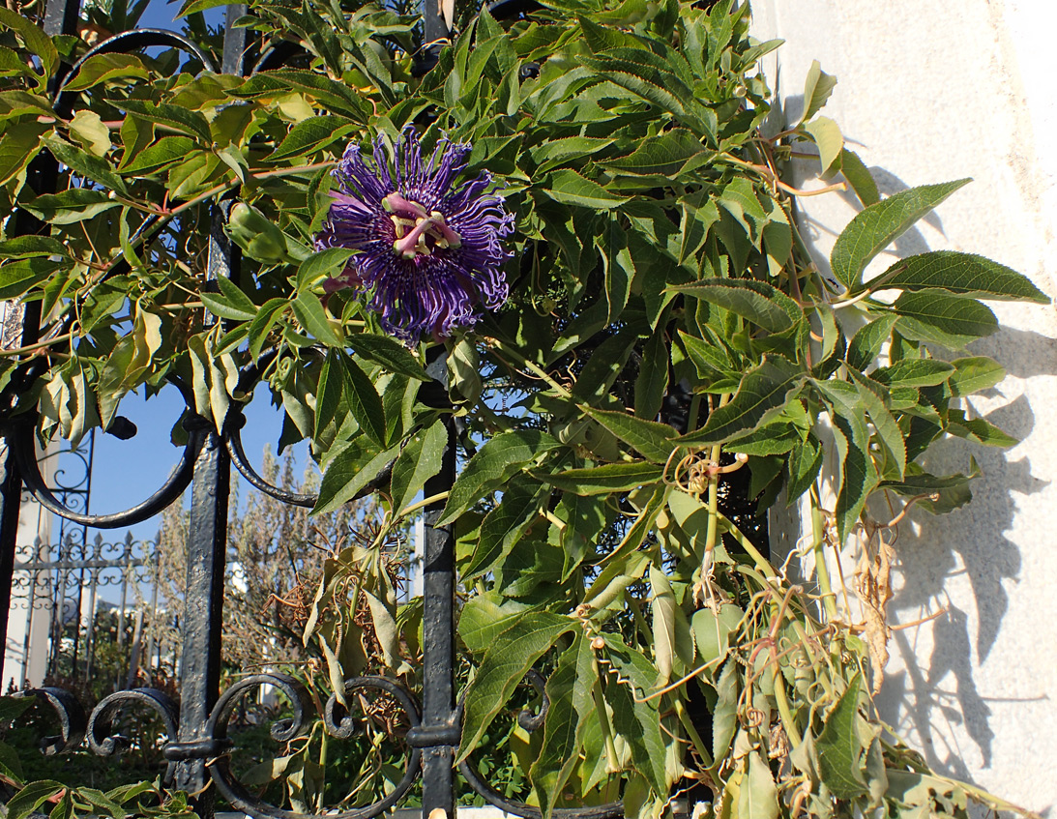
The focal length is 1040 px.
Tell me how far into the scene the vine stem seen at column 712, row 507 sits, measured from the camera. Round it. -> 0.50 m
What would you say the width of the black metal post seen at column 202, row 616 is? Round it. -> 0.02 m
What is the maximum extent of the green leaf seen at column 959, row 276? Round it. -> 0.08 m
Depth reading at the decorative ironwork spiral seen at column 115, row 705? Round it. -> 0.62 m
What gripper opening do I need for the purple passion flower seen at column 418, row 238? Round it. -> 0.10 m
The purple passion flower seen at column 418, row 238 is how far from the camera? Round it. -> 0.50 m
